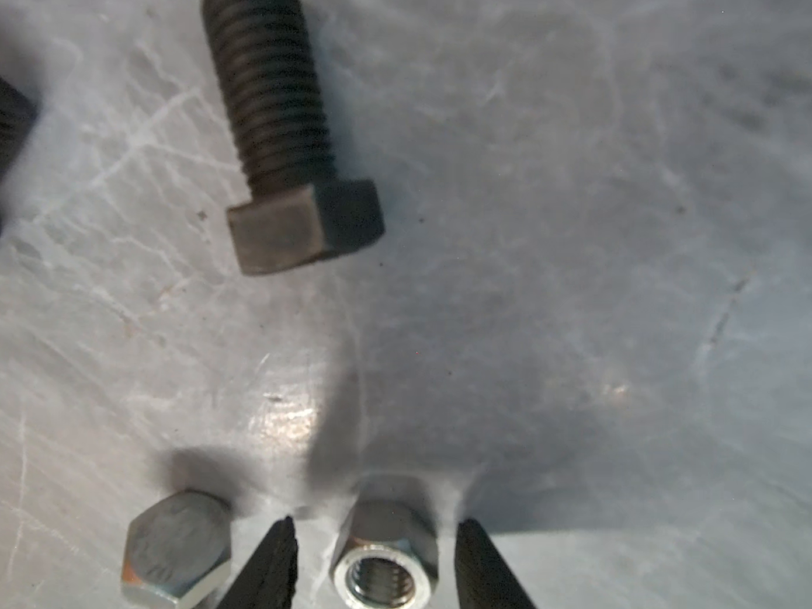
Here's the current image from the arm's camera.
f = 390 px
If a gripper meant to grasp the leftmost of the silver hex-head screw at (x=175, y=559) or the silver hex nut at (x=385, y=565) in the image slipped onto the other one, which did it end up grasping?

the silver hex nut

If you sort the silver hex nut at (x=385, y=565) and the silver hex-head screw at (x=175, y=559) by negative x ascending, which is at index 0, the silver hex nut at (x=385, y=565) or the silver hex-head screw at (x=175, y=559)?

the silver hex nut

